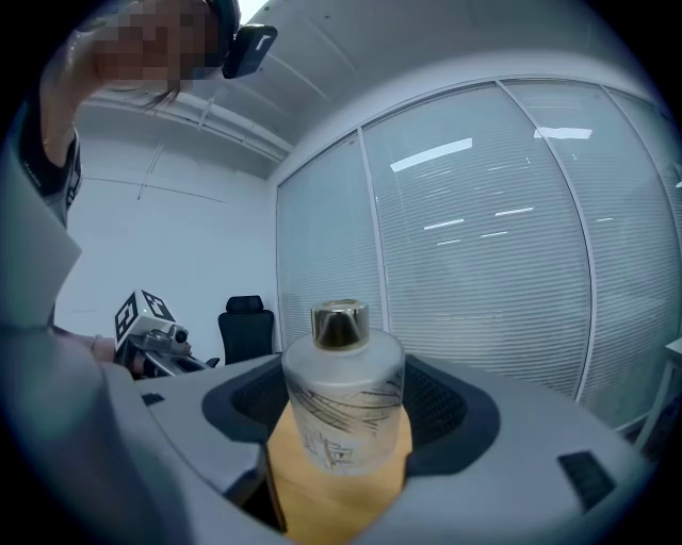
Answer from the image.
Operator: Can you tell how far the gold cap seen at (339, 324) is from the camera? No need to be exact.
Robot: 0.07 meters
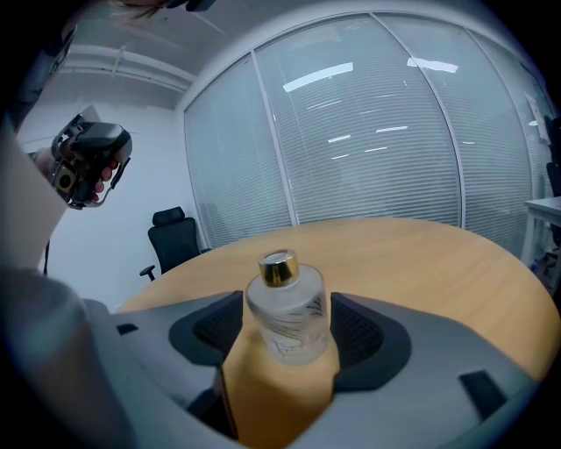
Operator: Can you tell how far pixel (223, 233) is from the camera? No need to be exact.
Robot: 1.21 meters
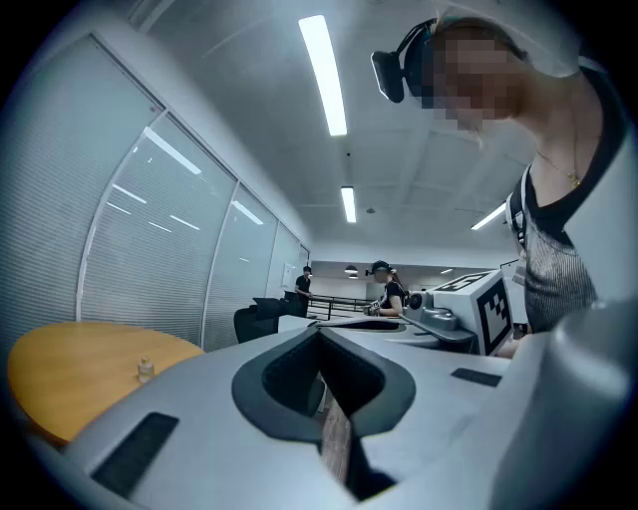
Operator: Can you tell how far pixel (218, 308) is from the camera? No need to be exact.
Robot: 1.42 meters
